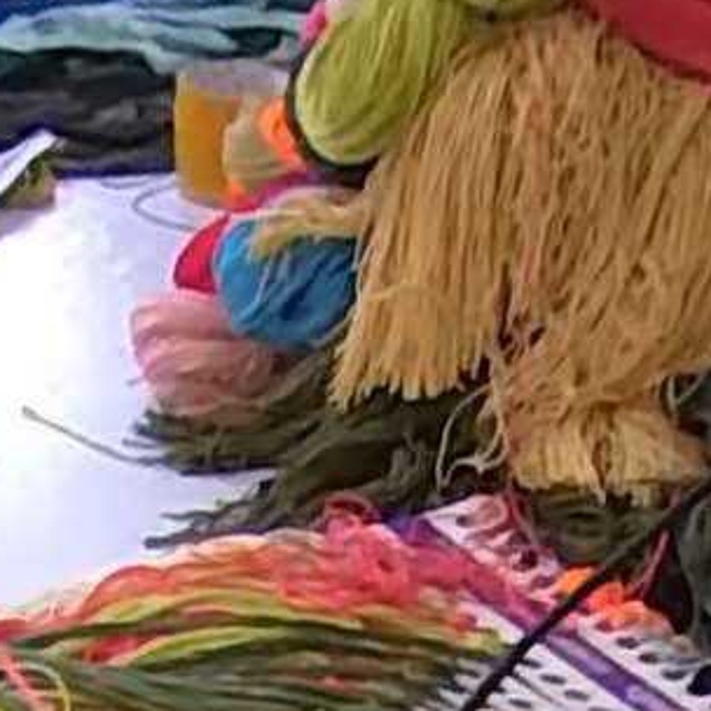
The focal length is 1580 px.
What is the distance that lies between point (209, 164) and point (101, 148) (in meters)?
0.185

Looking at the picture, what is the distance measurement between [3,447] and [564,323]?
29.0cm

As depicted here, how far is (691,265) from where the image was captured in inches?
29.86

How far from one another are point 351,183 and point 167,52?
23.43 inches

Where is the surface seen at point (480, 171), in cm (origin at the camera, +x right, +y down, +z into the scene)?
(5.9, -8.6, 76.0)

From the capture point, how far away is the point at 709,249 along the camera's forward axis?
0.773 metres

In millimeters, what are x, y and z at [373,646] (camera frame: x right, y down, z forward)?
(7, 111, 597)

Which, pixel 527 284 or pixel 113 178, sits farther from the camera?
pixel 113 178

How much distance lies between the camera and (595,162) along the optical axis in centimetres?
76.8

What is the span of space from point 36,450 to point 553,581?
278mm

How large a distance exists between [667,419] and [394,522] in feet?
0.461

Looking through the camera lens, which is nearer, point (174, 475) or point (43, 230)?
point (174, 475)

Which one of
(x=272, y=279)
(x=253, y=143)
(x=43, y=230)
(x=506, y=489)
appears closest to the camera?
(x=506, y=489)

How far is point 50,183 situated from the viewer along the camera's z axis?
3.817 feet

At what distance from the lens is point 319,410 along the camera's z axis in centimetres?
81.7

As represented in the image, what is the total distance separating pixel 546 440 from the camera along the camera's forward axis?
75.8cm

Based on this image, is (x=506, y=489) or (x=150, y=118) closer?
(x=506, y=489)

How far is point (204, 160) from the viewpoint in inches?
43.68

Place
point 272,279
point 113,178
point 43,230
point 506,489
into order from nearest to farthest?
point 506,489 → point 272,279 → point 43,230 → point 113,178

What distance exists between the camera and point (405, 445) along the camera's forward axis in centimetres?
78.8

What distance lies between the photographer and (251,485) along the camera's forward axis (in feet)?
2.607

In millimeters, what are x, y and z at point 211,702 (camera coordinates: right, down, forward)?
(-50, 120, 539)

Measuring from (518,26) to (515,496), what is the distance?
0.237 meters
